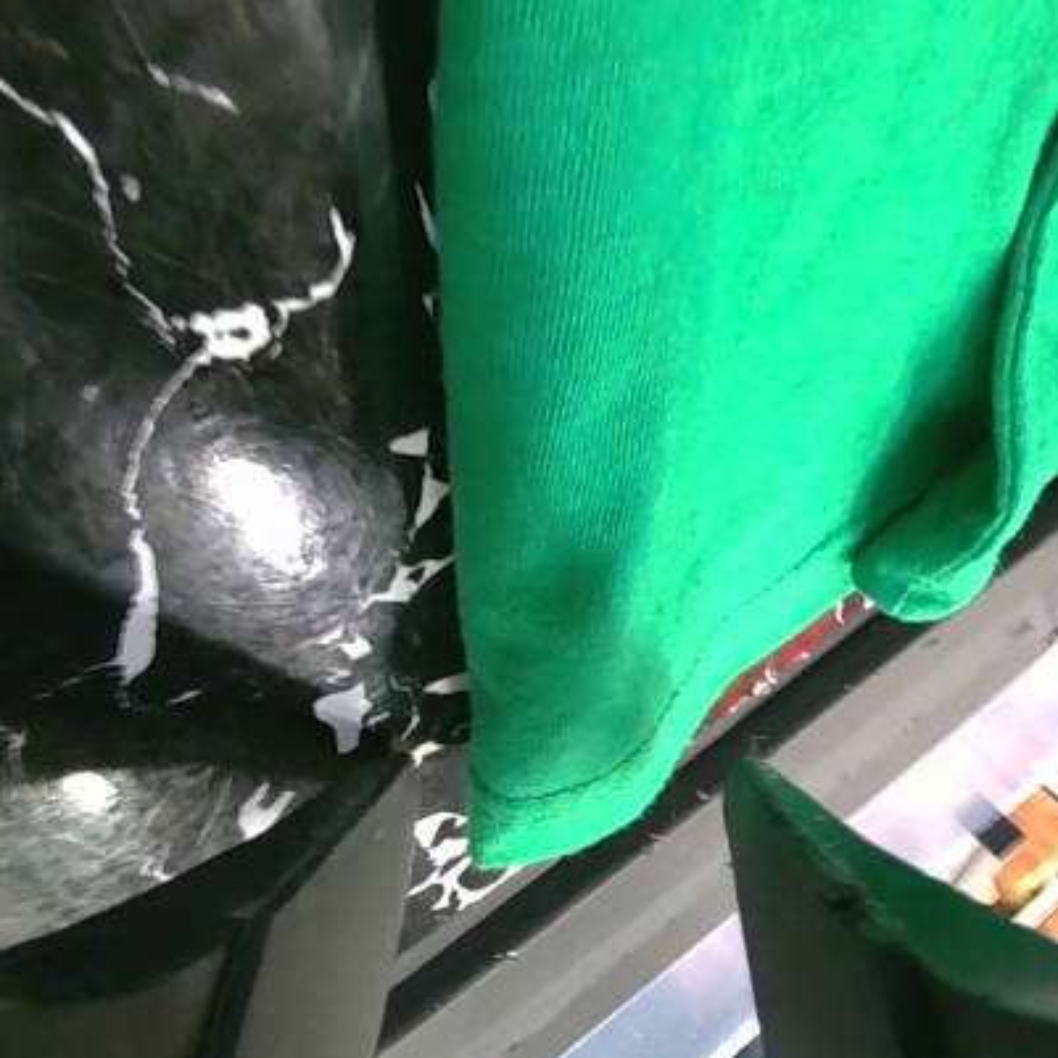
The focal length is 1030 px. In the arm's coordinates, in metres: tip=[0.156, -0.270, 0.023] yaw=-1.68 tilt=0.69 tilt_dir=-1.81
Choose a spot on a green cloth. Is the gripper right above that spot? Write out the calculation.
Green cloth: at (813, 275)
Where the gripper would land: (560, 776)
Gap right in the image: about 0.044 m
Gap up in the image: about 0.061 m
Image right, in the arm's axes = (cos(yaw), sin(yaw)) = (cos(-1.68), sin(-1.68)) = (-0.109, -0.994)
Image up, in the arm's axes = (-sin(yaw), cos(yaw)) = (0.994, -0.109)
Move = gap right * image right + gap up * image up = 0.044 * (-0.109, -0.994) + 0.061 * (0.994, -0.109) = (0.056, -0.050) m
Goal = tip + move = (0.156, -0.270) + (0.056, -0.050) = (0.212, -0.320) m
Distance to move = sqrt(0.056^2 + (-0.050)^2) = 0.075 m
Lined up (within 0.02 m)? 0.075 >= 0.02, so no
